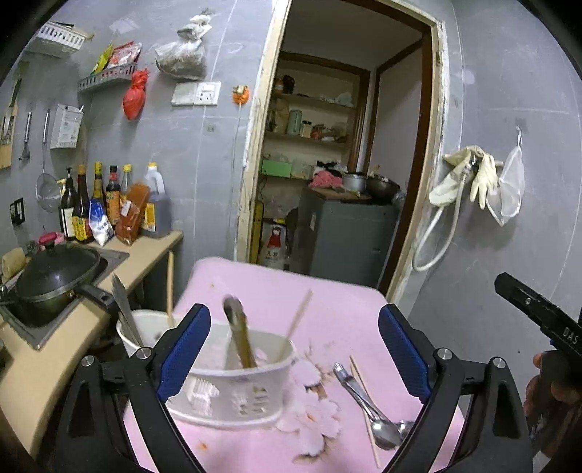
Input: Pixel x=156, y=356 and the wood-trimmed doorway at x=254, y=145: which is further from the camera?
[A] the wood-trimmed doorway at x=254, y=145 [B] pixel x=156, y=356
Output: [A] the wood-trimmed doorway at x=254, y=145
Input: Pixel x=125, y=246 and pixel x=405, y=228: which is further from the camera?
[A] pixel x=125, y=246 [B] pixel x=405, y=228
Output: [B] pixel x=405, y=228
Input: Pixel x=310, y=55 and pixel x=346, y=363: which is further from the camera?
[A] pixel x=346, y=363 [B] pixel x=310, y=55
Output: [B] pixel x=310, y=55
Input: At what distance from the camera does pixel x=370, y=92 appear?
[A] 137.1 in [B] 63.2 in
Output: [B] 63.2 in
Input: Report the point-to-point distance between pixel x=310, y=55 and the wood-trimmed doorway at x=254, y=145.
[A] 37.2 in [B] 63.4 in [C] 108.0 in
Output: [B] 63.4 in
